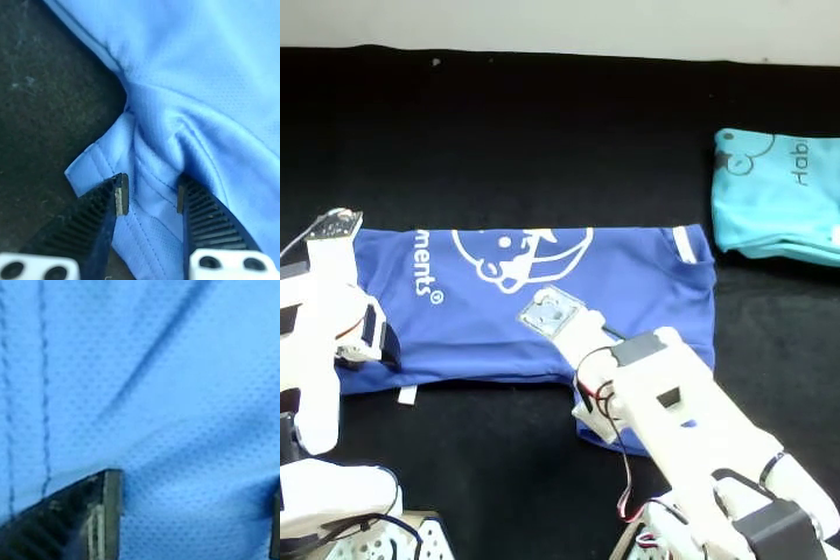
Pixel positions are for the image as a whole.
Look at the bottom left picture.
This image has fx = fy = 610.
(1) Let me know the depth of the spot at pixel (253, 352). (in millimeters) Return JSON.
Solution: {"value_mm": 119}
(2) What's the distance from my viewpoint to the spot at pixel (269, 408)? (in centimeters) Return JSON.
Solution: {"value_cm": 12.3}
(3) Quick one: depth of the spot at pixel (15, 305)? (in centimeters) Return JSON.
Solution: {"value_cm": 11.1}
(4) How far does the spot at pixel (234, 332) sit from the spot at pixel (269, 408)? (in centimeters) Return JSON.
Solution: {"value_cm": 1.8}
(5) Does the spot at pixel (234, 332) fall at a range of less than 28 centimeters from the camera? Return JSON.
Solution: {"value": true}
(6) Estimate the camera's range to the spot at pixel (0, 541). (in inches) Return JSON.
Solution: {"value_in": 4.0}
